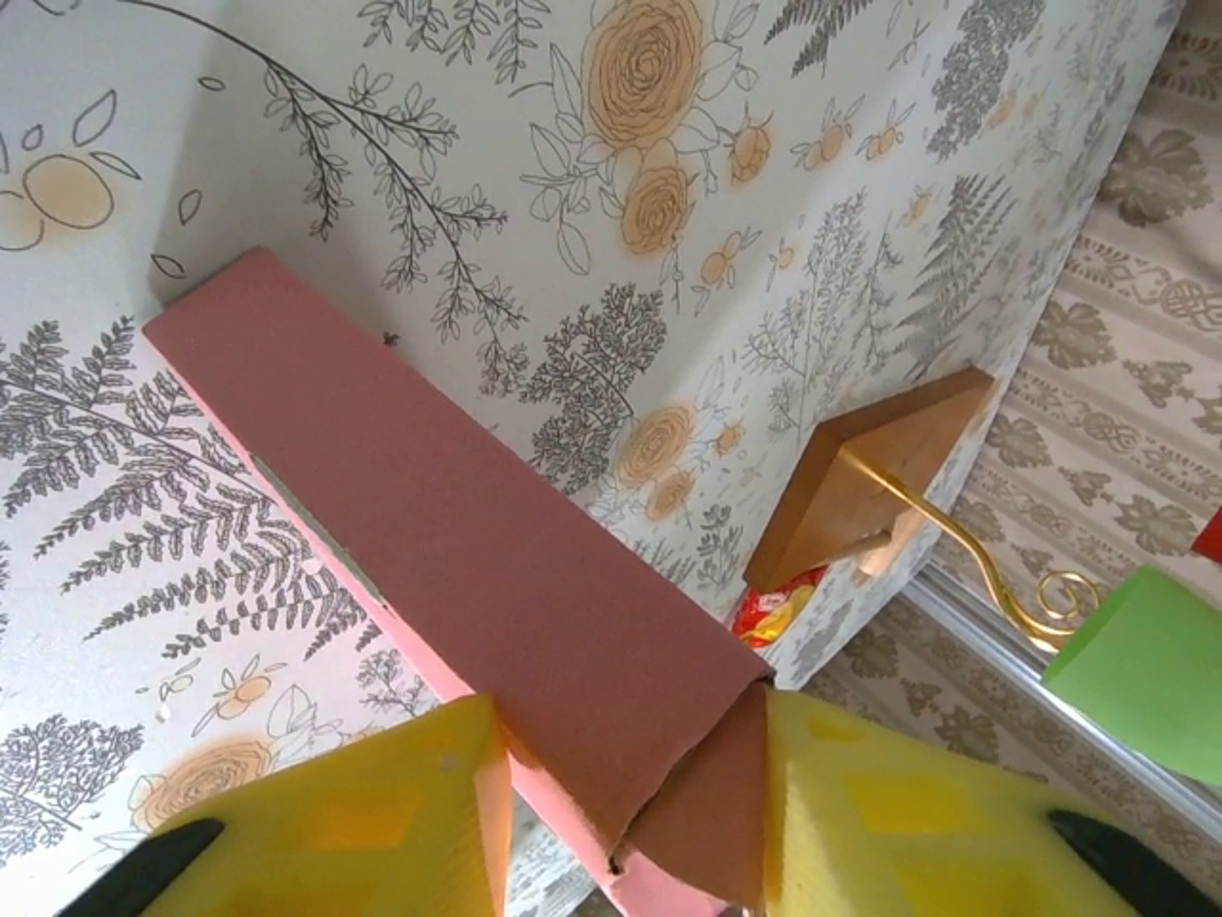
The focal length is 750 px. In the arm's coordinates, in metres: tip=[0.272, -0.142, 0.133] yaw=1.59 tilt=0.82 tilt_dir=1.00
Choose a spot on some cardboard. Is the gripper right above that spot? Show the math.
Cardboard: pixel (503, 593)
Spot straight below the gripper: (631, 732)
Offset right in the picture ≈ -0.003 m
Offset up in the picture ≈ 0.008 m
Picture right, in the arm's axes = (cos(yaw), sin(yaw)) = (cos(1.59), sin(1.59)) = (-0.019, 1.000)
Picture up, in the arm's axes = (-sin(yaw), cos(yaw)) = (-1.000, -0.019)
Move = offset right · picture right + offset up · picture up = -0.003 · (-0.019, 1.000) + 0.008 · (-1.000, -0.019) = (-0.008, -0.003) m
New position = tip + move = (0.272, -0.142) + (-0.008, -0.003) = (0.264, -0.145) m
Length of the move = √((-0.008)² + (-0.003)²) = 0.009 m
Lined up (within 0.02 m)? 0.009 < 0.02, so yes
